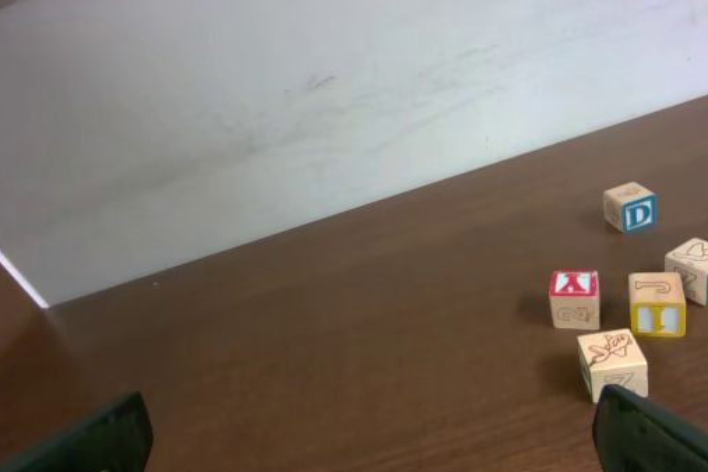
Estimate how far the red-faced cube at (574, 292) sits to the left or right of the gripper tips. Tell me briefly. I'd say 13.8 centimetres to the right.
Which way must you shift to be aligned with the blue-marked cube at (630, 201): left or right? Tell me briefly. Going by the photo, right.
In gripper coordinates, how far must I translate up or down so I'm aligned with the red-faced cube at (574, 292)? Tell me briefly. Move 9.1 centimetres down.
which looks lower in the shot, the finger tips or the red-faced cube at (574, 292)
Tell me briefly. In the shot, the finger tips appear lower than the red-faced cube at (574, 292).
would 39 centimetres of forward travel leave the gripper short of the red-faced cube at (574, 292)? No.
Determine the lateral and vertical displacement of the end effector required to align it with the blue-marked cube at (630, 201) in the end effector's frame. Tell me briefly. You'd move 21.7 centimetres to the right and 5.8 centimetres down.
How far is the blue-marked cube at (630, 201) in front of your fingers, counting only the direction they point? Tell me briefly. 29.4 centimetres along the approach axis.
